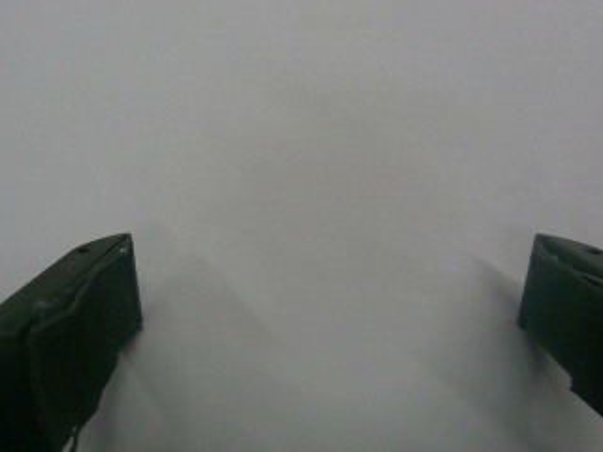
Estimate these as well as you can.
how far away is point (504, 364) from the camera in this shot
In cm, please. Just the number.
11.1

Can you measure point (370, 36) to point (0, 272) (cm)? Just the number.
14.2

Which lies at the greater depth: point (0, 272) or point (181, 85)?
point (181, 85)

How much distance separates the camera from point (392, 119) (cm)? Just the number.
13.7

